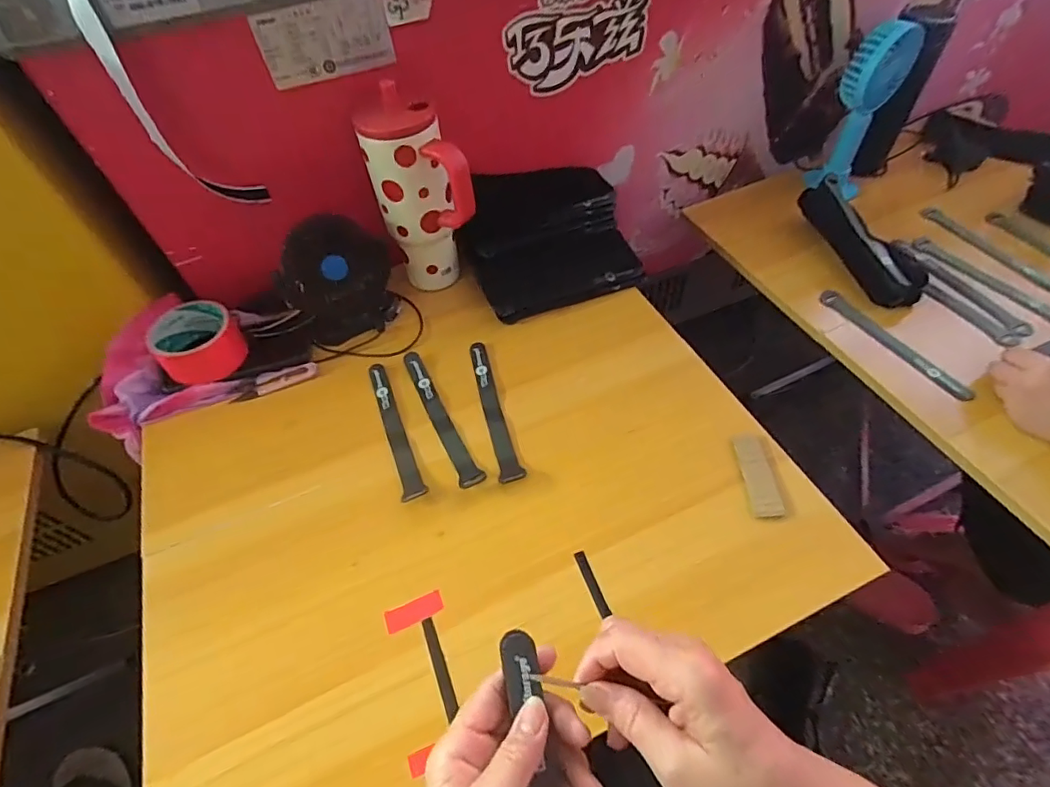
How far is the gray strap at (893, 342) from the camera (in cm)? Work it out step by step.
Edges: (822, 293), (972, 400)
Physical size ~ 22.1 cm
Apparent size = sqrt((972 - 822)**2 + (400 - 293)**2) = 184 px
Focal length ~ 520 px
Distance from the camera = focal length * physical size / apparent size = 520 * 22.1 / 184 = 62.5 cm
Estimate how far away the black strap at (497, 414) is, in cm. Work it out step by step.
Edges: (480, 342), (514, 481)
Physical size ~ 15.3 cm
Apparent size = sqrt((514 - 480)**2 + (481 - 342)**2) = 143 px
Distance from the camera = focal length * physical size / apparent size = 520 * 15.3 / 143 = 55.6 cm
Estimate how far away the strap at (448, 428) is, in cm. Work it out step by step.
Edges: (404, 355), (476, 485)
Physical size ~ 15.8 cm
Apparent size = sqrt((476 - 404)**2 + (485 - 355)**2) = 149 px
Distance from the camera = focal length * physical size / apparent size = 520 * 15.8 / 149 = 55.1 cm
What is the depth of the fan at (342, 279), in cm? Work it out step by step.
Edges: (333, 213), (333, 346)
Physical size ~ 15.5 cm
Apparent size = 346 - 213 = 133 px
Distance from the camera = focal length * physical size / apparent size = 520 * 15.5 / 133 = 60.6 cm
